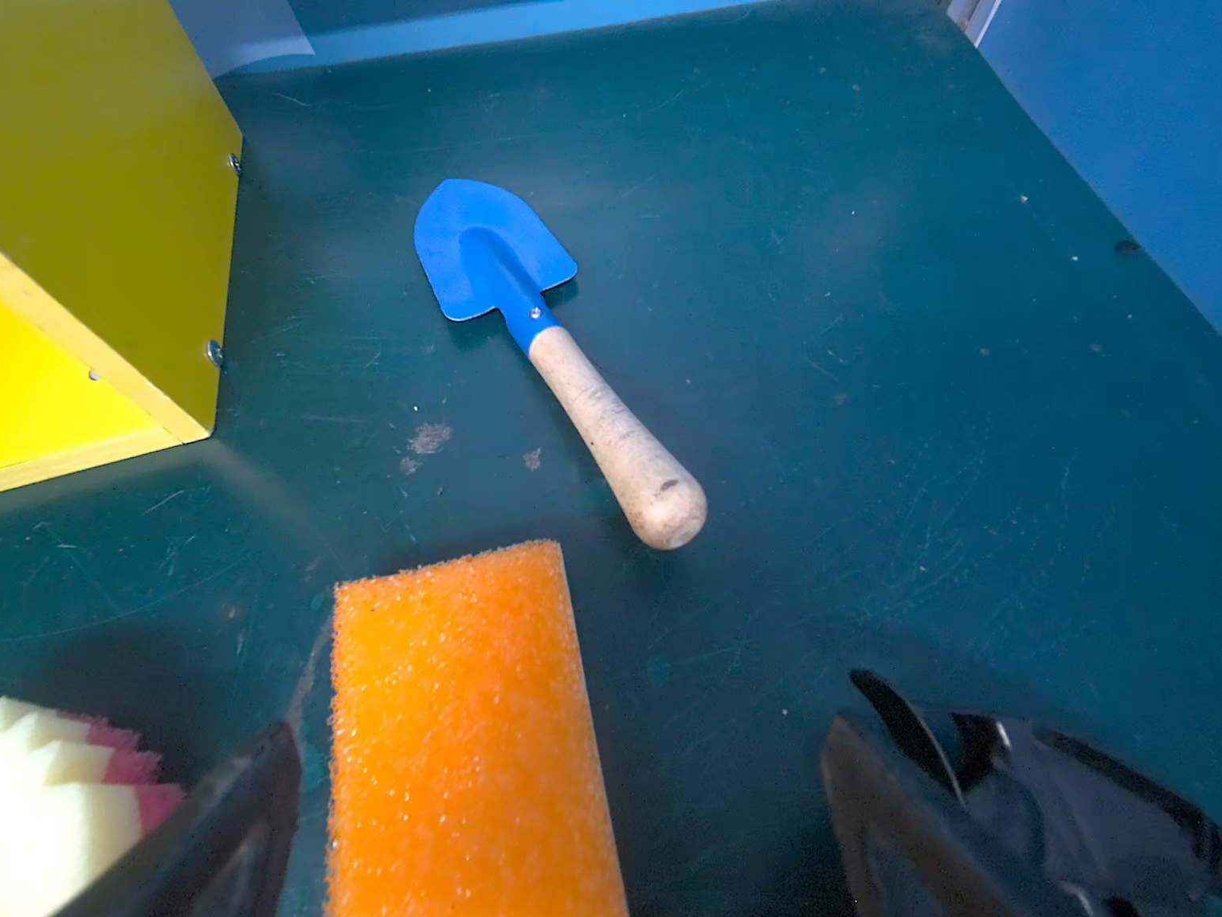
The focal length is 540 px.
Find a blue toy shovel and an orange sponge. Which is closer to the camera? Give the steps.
Blue toy shovel: at (490, 253), depth: about 23.7 cm
Orange sponge: at (474, 861), depth: about 12.4 cm
Compare the depths: 12.4 < 23.7
Closer: orange sponge
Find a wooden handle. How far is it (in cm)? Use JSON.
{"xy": [659, 495], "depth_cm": 15.1}
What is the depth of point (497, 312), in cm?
23.4
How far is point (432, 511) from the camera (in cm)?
19.3
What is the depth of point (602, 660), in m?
0.163
